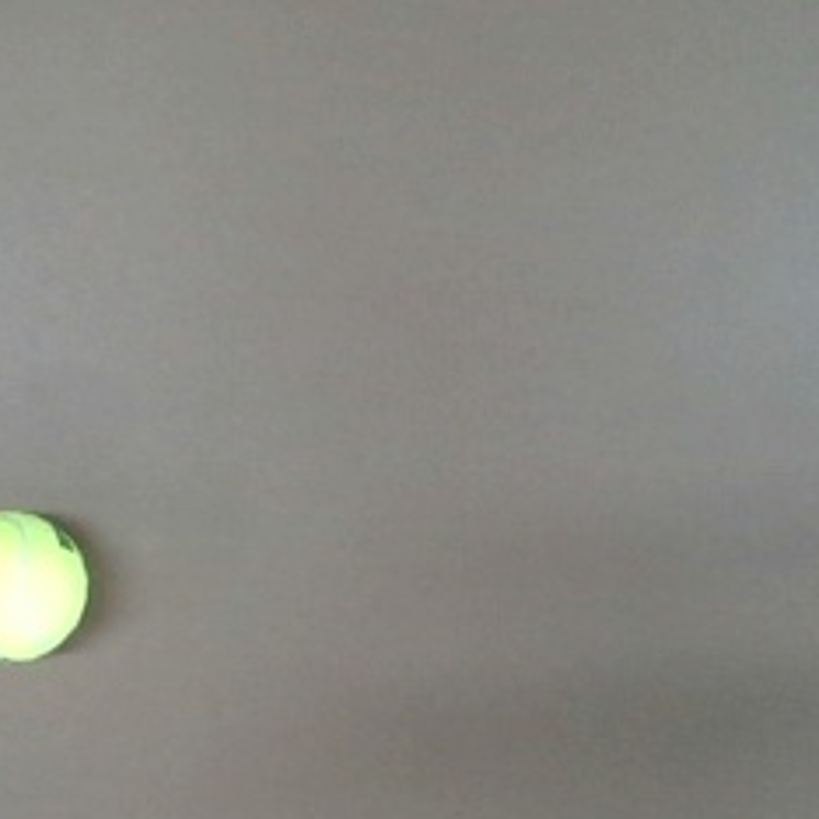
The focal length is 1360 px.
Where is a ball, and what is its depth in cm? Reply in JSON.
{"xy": [12, 589], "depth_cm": 59.4}
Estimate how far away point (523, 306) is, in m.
0.642
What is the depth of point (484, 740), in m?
0.656
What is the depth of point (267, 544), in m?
0.649
